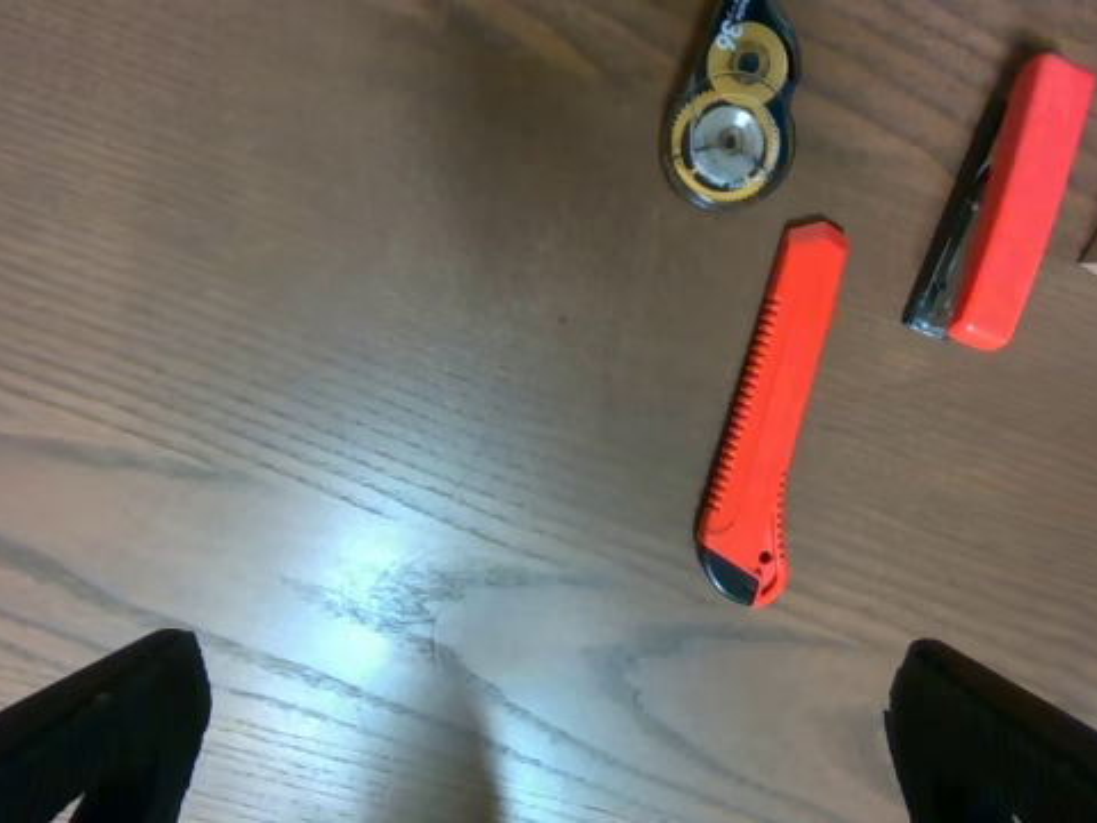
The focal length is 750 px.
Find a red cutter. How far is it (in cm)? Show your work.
Location: (739, 526)
Endpoints: (733, 600), (802, 226)
Apparent size = √((802 − 733)² + (600 − 226)²) = 380 px
Physical size ≈ 14.4 cm
Distance = focal length × physical size ÷ apparent size = 750 × 14.4 ÷ 380 = 28.4 cm
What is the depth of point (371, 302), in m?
0.28
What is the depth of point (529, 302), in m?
0.28
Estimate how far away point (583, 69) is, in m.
0.27
